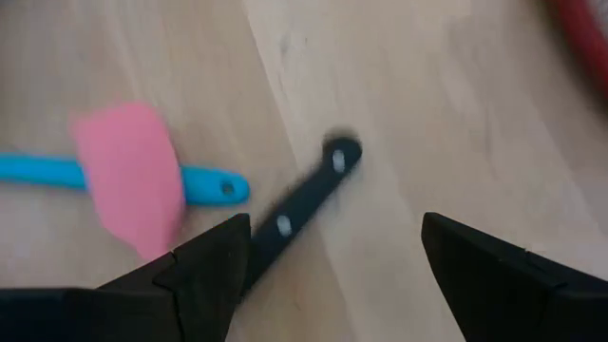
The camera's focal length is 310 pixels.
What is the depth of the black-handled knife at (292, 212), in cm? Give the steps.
Actual size ≈ 1.6 cm
Edges: (278, 201), (306, 223)
Size in pixels = sqrt((306 - 278)^2 + (223 - 201)^2) = 36 px
Distance from the camera = focal length * actual size / size in pixels = 310 * 1.6 / 36 = 13.8 cm
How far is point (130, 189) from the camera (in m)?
0.133
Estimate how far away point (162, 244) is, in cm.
13.2
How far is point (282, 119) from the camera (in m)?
0.163
